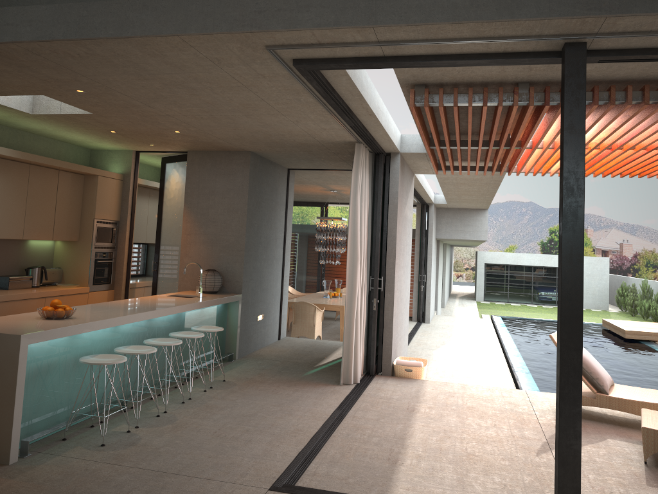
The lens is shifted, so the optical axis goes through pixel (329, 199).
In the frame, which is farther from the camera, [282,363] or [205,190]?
[205,190]

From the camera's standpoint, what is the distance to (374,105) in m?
5.51

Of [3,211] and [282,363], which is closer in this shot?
[3,211]

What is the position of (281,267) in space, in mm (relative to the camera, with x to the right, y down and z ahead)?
(-819, 1173, 9715)

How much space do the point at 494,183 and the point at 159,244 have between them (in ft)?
19.9

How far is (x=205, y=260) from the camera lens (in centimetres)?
822

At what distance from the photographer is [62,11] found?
3.88 metres

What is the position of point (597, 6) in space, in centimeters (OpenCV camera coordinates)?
(145, -104, 306)

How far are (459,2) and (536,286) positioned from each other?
99.7ft

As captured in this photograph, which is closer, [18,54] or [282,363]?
[18,54]

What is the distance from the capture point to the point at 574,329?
3.31m

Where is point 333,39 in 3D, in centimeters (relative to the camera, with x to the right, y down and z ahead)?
(3, -101, 361)

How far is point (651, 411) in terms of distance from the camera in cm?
524

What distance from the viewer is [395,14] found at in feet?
10.9

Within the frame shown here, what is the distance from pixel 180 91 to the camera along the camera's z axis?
16.6ft

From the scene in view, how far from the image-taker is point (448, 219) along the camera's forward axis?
55.6 feet

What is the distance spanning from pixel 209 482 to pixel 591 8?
379cm

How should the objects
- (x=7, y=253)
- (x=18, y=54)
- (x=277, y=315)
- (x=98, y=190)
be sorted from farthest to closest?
(x=277, y=315) > (x=98, y=190) > (x=7, y=253) > (x=18, y=54)

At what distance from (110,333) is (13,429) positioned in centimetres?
141

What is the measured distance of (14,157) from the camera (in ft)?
21.6

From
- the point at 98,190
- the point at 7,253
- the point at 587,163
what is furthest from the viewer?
the point at 98,190

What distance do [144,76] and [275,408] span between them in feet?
11.2

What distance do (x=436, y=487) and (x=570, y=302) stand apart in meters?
1.73
